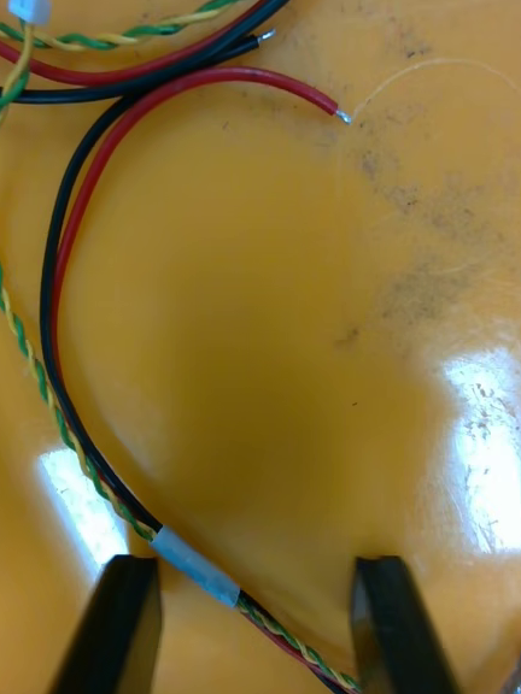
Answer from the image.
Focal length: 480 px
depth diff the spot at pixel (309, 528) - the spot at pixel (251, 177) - 22 millimeters
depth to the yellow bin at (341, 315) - 83 millimeters
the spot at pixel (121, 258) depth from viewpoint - 82 millimeters
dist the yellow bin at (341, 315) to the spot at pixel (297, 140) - 29 millimeters
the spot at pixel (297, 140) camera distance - 74 millimeters
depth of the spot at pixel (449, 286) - 80 millimeters
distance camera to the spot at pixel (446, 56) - 68 millimeters
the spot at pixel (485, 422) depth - 88 millimeters
